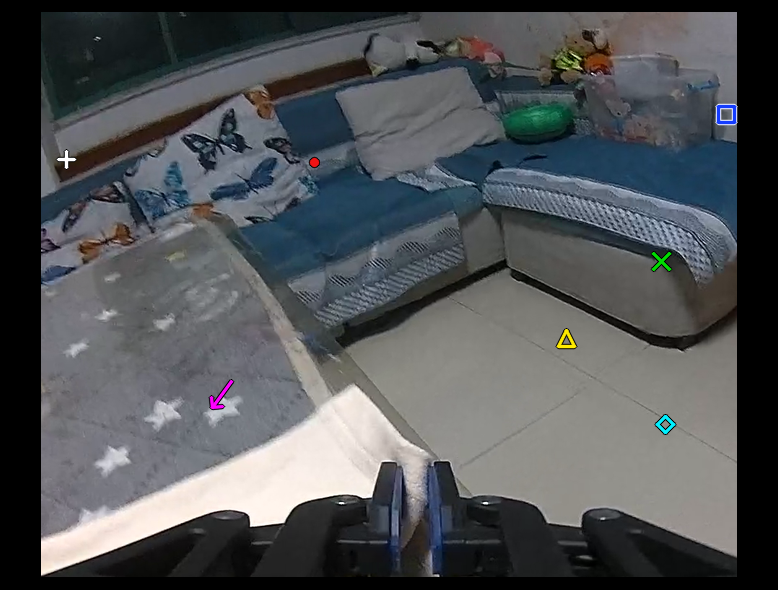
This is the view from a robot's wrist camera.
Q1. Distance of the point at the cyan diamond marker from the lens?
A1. approx. 1.0 m

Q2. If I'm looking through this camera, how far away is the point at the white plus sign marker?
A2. approx. 2.0 m

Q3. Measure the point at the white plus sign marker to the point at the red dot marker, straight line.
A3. approx. 1.1 m

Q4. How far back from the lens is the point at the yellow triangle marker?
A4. approx. 1.4 m

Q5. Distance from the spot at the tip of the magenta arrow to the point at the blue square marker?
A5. approx. 1.9 m

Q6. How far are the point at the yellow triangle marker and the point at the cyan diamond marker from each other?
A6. approx. 0.4 m

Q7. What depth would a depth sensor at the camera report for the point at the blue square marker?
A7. approx. 1.5 m

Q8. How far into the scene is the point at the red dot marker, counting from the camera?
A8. approx. 2.1 m

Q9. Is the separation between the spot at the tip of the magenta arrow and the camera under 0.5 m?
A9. yes

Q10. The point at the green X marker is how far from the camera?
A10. approx. 1.1 m

